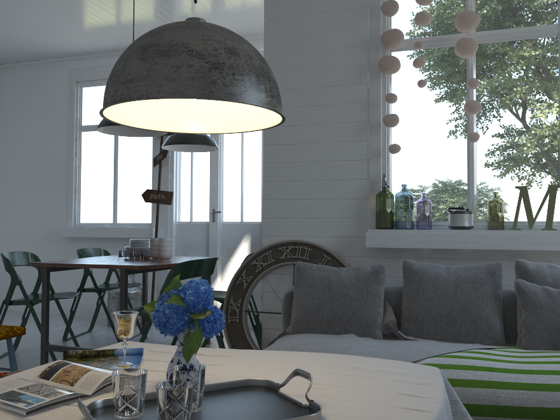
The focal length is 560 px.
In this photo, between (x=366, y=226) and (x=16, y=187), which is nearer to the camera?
(x=366, y=226)

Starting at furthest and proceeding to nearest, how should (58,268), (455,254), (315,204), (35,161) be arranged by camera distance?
(35,161)
(58,268)
(315,204)
(455,254)

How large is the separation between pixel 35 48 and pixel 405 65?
18.3 ft

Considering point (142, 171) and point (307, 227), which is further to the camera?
point (142, 171)

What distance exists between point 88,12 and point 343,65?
11.6 feet

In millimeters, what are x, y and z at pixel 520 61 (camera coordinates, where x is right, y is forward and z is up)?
(1726, 4060, 1068)

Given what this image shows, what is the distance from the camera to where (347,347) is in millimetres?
3262

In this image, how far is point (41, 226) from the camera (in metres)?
8.15

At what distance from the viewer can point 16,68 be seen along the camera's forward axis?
839cm

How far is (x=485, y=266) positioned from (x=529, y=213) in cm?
57

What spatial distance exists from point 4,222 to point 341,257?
608 cm

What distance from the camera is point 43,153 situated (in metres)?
8.18

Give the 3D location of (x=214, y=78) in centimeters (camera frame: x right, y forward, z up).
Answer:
(-19, 159, 37)

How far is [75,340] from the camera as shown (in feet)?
18.4

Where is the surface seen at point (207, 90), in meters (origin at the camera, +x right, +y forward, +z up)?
(-0.20, 1.59, 0.34)

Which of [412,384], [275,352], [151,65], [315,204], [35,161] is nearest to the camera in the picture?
[151,65]

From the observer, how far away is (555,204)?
3.96 m

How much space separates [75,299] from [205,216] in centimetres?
201

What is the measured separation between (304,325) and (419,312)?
0.74 m

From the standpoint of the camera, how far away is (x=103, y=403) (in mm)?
1596

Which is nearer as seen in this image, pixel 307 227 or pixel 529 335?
pixel 529 335

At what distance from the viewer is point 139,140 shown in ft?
25.4

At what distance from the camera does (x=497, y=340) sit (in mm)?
3421
